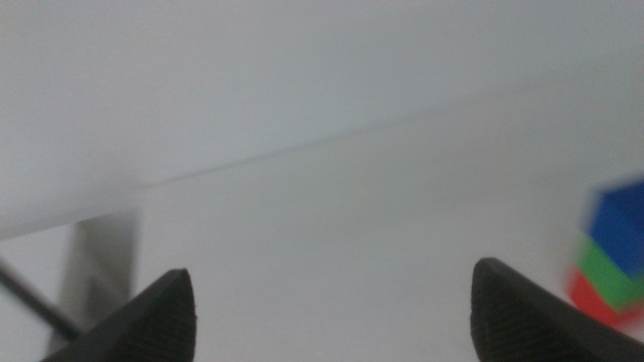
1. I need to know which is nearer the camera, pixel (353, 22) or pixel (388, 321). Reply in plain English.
In the depth comparison of pixel (353, 22) and pixel (388, 321), the closer one is pixel (388, 321).
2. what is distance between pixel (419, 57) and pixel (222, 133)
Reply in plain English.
Taking depth into account, pixel (419, 57) and pixel (222, 133) are 12.0 inches apart.
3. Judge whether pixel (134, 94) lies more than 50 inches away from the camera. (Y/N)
N
